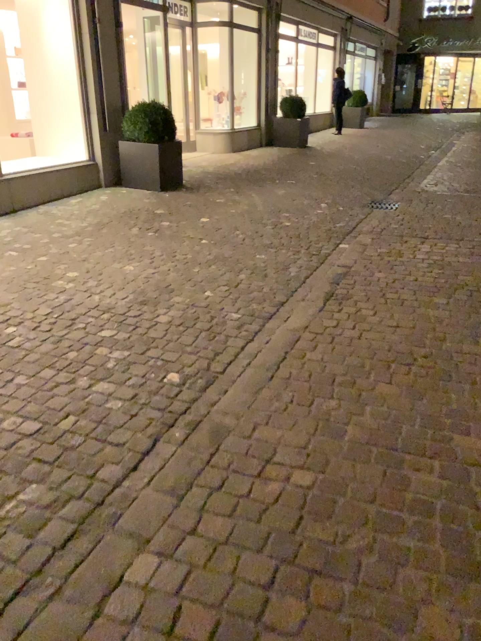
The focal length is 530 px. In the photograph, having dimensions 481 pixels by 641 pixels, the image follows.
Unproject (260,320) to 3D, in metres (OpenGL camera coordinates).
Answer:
(0.13, -0.04, -3.28)

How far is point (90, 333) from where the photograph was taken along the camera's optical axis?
3.07 m

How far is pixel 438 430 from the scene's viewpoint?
2188 mm

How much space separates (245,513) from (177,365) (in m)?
1.10

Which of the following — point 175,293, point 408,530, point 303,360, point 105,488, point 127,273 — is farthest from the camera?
point 127,273

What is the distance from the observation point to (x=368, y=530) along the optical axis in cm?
169

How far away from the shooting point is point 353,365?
2.72 metres

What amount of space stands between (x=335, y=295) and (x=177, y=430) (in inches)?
70.3

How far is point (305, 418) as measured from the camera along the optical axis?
2.30m

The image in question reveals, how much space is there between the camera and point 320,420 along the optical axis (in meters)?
2.28

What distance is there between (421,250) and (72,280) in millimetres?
2859

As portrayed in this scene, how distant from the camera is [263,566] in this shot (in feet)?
5.18

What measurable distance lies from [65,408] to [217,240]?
2749 millimetres

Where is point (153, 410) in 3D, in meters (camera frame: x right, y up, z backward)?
(-0.39, -0.43, -2.38)

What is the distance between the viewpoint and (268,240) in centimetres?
489

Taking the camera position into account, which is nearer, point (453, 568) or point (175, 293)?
point (453, 568)

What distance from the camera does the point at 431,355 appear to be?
110 inches

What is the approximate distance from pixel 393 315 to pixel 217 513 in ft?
6.36

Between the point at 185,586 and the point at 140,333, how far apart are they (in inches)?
69.0

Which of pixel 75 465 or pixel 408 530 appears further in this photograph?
pixel 75 465

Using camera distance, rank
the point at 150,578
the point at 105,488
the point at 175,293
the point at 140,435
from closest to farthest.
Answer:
the point at 150,578
the point at 105,488
the point at 140,435
the point at 175,293

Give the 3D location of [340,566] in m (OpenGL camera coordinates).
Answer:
(0.30, -0.74, -1.57)

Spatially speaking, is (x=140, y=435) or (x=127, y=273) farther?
(x=127, y=273)
